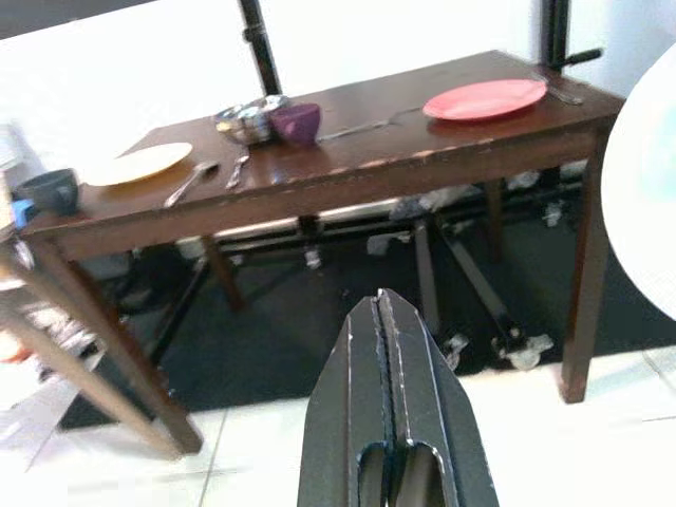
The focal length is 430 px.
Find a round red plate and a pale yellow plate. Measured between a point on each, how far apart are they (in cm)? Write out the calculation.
Round red plate: at (485, 99), depth ~ 75.4 cm
Pale yellow plate: at (134, 163), depth ~ 87.8 cm
Difference across the image ~ 69.1 cm
Depth difference = 87.8 - 75.4 = 12.4 cm
Straight-line distance = sqrt(difference across the image**2 + depth difference**2) = sqrt(69.1**2 + 12.4**2) = 70.2 cm
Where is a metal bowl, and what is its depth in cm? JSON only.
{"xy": [245, 119], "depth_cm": 82.2}
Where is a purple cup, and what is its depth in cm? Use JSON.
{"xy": [297, 124], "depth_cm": 74.6}
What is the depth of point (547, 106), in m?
0.68
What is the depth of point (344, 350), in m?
0.09
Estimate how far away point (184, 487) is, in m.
0.93
